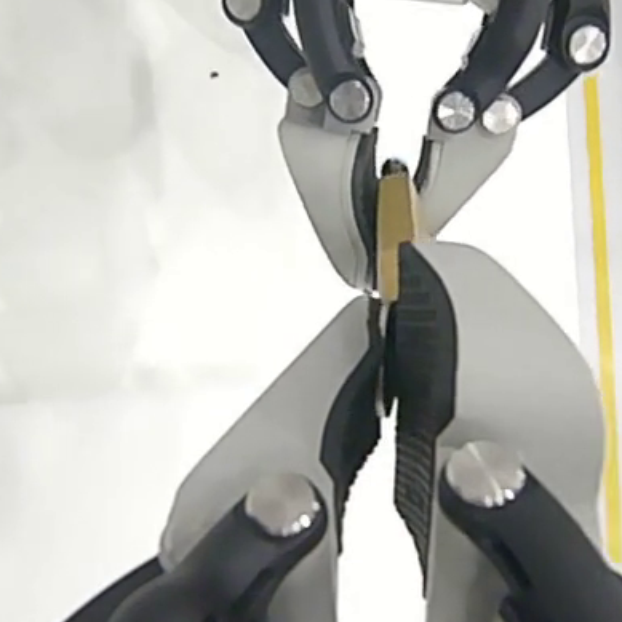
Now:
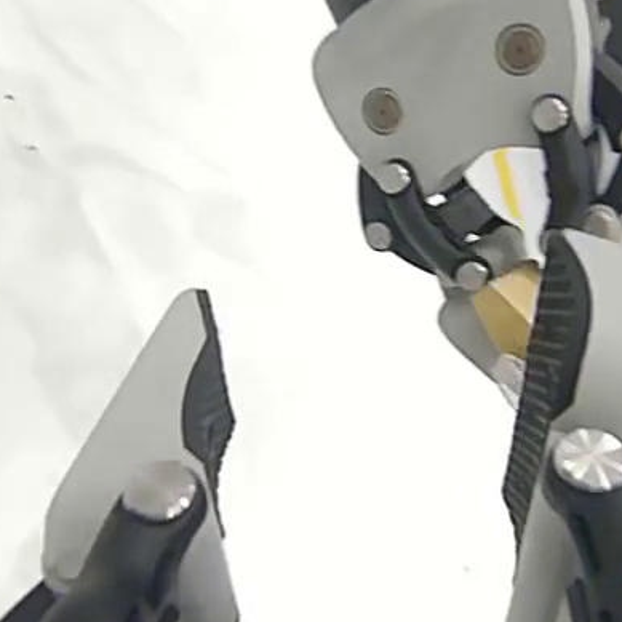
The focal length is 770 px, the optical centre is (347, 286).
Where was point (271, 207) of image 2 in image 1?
out of view
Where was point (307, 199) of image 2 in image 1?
out of view
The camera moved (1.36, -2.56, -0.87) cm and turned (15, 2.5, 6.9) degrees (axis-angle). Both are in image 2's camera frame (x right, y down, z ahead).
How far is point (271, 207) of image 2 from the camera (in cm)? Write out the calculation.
Match in image 1: out of view, so can't triangulate
Depth by eye ≈ 40.3 cm
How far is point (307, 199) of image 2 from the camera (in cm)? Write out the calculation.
Match in image 1: out of view, so can't triangulate
Depth by eye ≈ 42.8 cm
